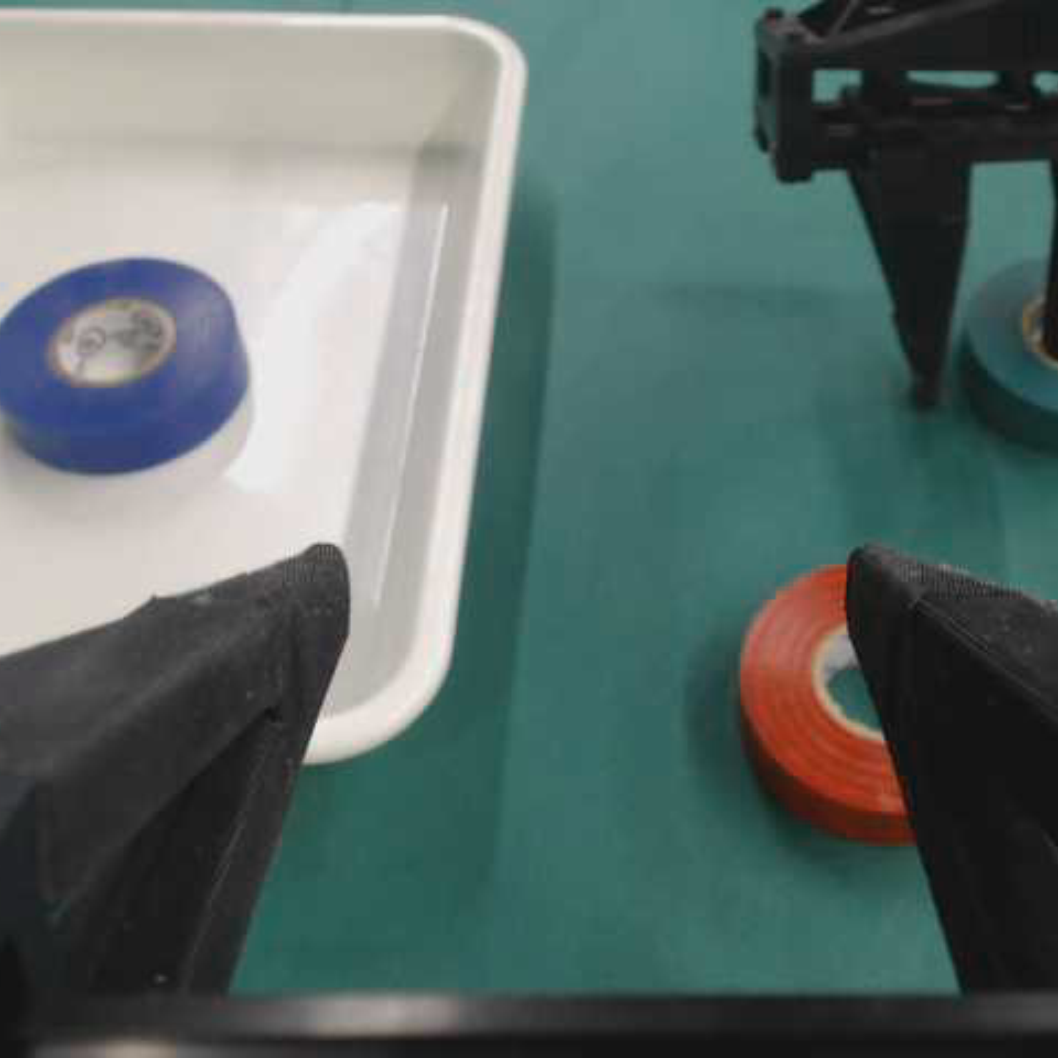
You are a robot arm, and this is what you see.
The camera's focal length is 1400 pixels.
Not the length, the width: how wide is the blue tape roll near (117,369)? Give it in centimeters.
7 centimeters, roughly.
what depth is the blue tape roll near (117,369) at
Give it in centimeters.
Maybe 43 centimeters.
